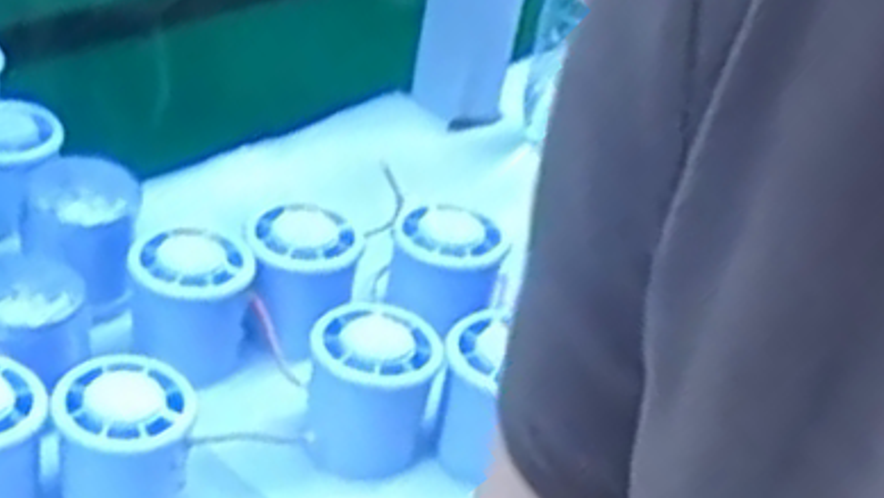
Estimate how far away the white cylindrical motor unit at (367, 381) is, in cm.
61.2
